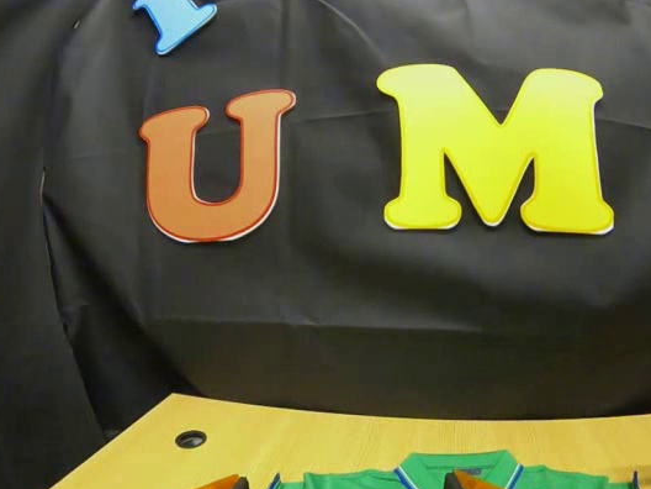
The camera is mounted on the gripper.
range to the wooden table located at 310,445 ... 50.9 cm
closer to camera (point 225,347 vs point 506,374) ... point 506,374
distance between point 287,338 and the wooden table located at 310,445 ... 19.6 cm
measured depth of point 287,338 ... 61.8 cm
Distance (point 225,347, point 403,378) ... 31.2 cm
depth gap point 109,111 vs point 471,296 ... 16.5 cm
camera-nearest of point 151,53 and point 403,378 ... point 403,378
